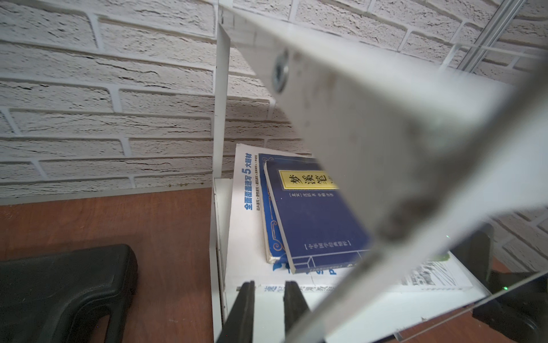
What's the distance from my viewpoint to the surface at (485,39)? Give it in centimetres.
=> About 52.3 cm
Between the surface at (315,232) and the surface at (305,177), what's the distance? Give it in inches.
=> About 3.0 in
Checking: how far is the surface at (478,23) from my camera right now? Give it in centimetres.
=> About 50.7 cm
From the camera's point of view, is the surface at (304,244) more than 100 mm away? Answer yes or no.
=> Yes
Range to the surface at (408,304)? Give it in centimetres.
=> About 17.8 cm
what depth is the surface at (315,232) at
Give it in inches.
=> About 7.3 in
